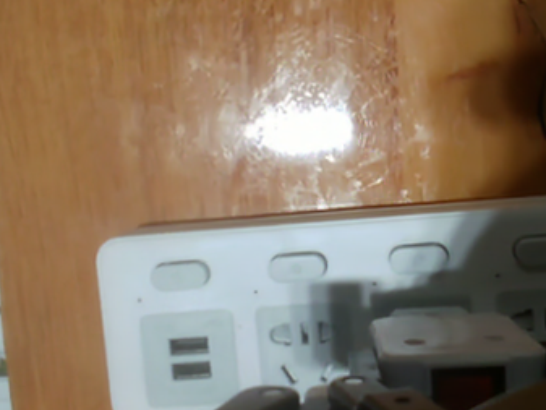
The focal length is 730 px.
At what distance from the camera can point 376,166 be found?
0.921 feet

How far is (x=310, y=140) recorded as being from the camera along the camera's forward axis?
0.284m

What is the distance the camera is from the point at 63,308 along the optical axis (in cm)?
30.8

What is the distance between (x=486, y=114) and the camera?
27.2cm

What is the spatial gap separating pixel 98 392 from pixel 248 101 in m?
0.135

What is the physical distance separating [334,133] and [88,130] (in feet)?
0.321

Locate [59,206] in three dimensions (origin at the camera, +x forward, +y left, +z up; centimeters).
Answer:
(30.3, 8.6, -0.1)

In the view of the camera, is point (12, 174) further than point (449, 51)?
Yes

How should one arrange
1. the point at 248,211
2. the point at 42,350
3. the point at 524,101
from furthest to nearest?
the point at 42,350
the point at 248,211
the point at 524,101

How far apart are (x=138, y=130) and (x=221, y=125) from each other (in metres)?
0.033

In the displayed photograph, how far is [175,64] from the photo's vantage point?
28.8 cm

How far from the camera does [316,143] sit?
11.15 inches

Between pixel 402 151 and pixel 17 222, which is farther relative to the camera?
pixel 17 222

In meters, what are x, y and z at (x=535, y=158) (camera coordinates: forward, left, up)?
(0.271, -0.099, 0.018)

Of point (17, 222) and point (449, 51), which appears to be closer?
point (449, 51)

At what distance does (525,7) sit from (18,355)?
0.803 ft

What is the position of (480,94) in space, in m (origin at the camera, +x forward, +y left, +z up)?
(0.271, -0.078, 0.042)

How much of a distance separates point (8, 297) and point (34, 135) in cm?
6.8

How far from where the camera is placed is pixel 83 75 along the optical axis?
295 mm

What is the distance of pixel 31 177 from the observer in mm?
303

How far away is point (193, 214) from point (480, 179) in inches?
4.46

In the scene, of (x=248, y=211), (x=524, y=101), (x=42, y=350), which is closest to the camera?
(x=524, y=101)

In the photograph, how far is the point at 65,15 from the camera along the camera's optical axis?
0.961 ft
